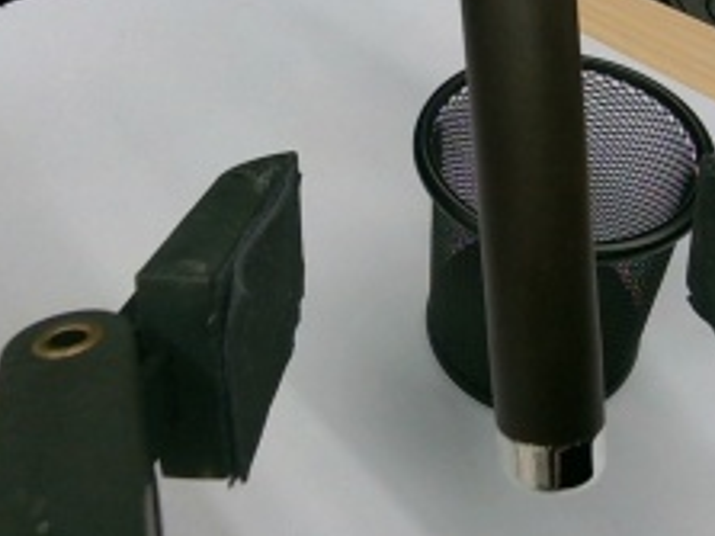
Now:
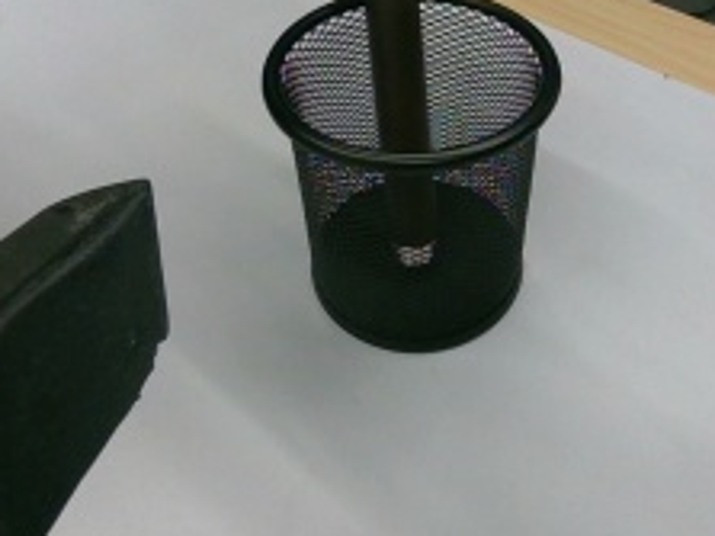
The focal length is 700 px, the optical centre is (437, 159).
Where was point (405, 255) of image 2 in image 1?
hidden
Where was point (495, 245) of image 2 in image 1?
[627, 323]
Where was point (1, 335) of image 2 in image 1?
on the gripper
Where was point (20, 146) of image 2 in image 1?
[142, 165]
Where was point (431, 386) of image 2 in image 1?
hidden
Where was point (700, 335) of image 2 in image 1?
out of view
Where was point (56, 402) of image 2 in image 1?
on the gripper
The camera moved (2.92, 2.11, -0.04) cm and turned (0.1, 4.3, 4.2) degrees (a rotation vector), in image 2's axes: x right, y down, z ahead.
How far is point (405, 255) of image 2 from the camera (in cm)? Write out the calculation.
Same point in image 1: hidden, so can't triangulate
Depth ≈ 21.5 cm
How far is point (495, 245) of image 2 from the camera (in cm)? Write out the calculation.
Same point in image 1: (627, 323)
Lens distortion: small
Corrected for the turn = (627, 323) rotated by (-0.1, -4.3, -4.2) degrees = (583, 309)
Disparity in x = 583 - 495 = 88 px
Pixels from centre = 583 - 437 = 146 px
Depth = (focal length · move right - pixels from centre · move ahead) / disparity = (700 · 2.92 - 146 · (-0.04)) / 88 = (2044 - (-5.84)) / 88 = 2049.84 / 88 = 23.3 cm
